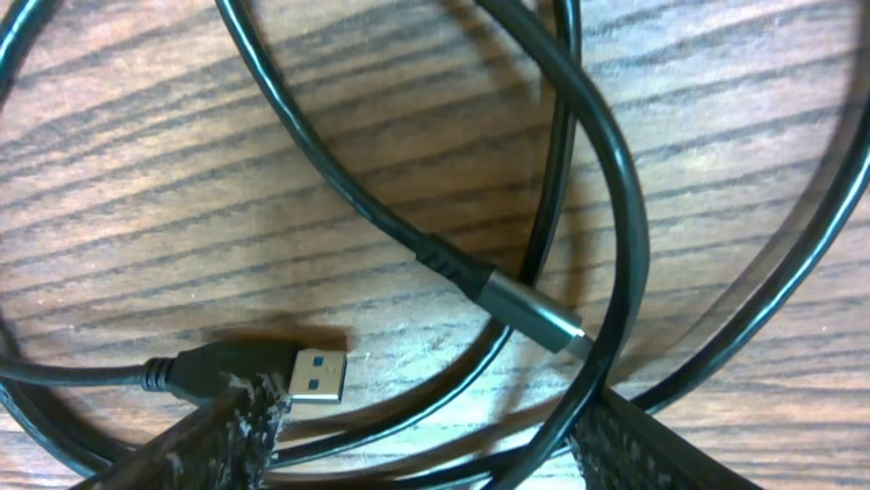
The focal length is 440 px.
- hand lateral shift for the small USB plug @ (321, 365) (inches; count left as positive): +1
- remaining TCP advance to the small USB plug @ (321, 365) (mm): 13
